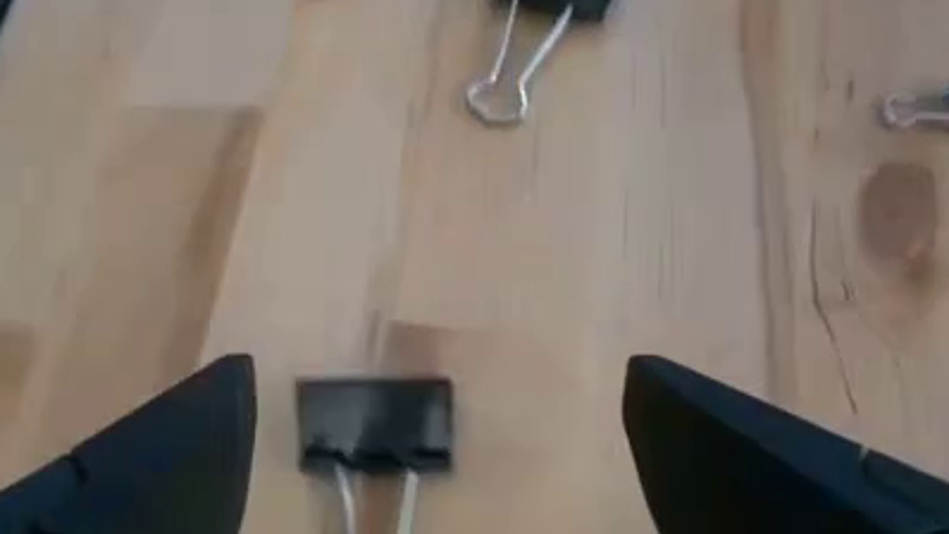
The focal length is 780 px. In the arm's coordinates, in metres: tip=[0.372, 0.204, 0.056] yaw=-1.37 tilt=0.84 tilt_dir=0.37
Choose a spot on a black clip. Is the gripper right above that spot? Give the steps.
Black clip: at (375, 427)
Where the gripper would land: (481, 470)
Error right in the picture ≈ -0.022 m
Error up in the picture ≈ 0.009 m
Picture right, in the arm's axes = (cos(yaw), sin(yaw)) = (cos(-1.37), sin(-1.37)) = (0.199, -0.980)
Picture up, in the arm's axes = (-sin(yaw), cos(yaw)) = (0.980, 0.199)
Move = error right * picture right + error up * picture up = -0.022 * (0.199, -0.980) + 0.009 * (0.980, 0.199) = (0.004, 0.023) m
New position = tip + move = (0.372, 0.204) + (0.004, 0.023) = (0.376, 0.227) m
Length of the move = sqrt(0.004^2 + 0.023^2) = 0.023 m
Lined up (within 0.02 m)? 0.023 >= 0.02, so no
